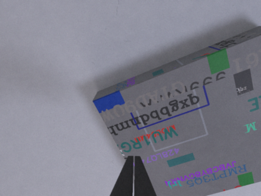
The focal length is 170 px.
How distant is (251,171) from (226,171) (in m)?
0.024

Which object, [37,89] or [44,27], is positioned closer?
[44,27]

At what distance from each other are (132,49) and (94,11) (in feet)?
0.137

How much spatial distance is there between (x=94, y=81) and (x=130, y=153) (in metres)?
0.075

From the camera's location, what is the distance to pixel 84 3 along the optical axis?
0.136 metres

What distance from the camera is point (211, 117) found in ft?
0.480

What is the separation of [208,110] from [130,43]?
0.084m

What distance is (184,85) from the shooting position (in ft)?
0.445

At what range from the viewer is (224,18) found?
0.452 feet

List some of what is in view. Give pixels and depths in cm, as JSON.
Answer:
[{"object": "box", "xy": [193, 118], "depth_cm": 14.7}]

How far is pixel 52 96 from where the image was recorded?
16.7 cm

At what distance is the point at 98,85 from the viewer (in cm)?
16.2

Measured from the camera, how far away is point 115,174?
8.03 inches

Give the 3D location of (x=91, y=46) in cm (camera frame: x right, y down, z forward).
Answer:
(-3.3, -4.4, 14.8)

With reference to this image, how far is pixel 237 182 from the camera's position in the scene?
0.174 m

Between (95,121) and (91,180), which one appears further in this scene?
(91,180)

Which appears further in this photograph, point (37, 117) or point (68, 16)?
point (37, 117)

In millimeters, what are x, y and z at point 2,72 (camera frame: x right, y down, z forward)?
(-116, -23, 159)
